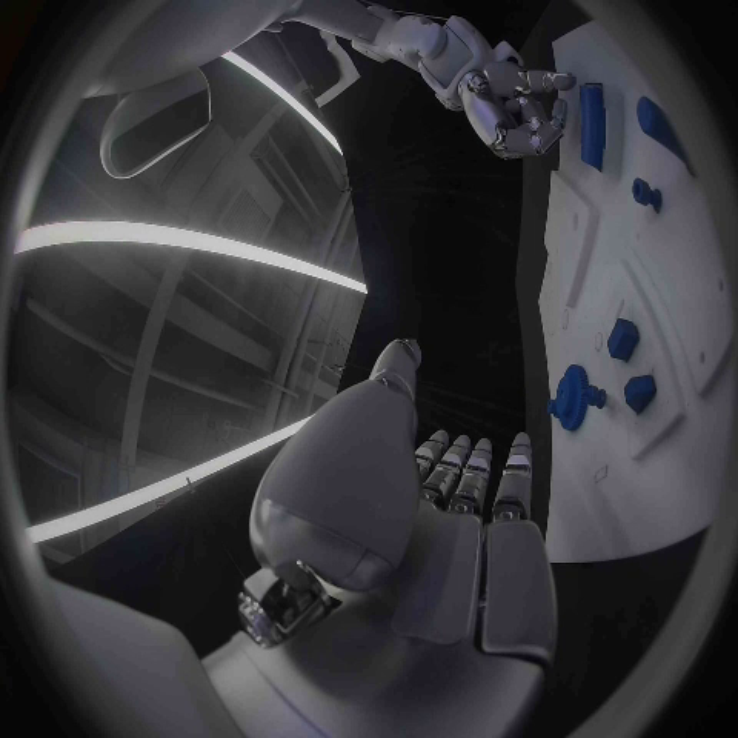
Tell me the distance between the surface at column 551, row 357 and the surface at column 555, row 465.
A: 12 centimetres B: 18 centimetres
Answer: A: 12 centimetres
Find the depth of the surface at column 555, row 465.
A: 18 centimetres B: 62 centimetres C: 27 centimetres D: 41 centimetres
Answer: A: 18 centimetres
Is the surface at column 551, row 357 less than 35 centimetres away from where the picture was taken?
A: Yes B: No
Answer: A: Yes
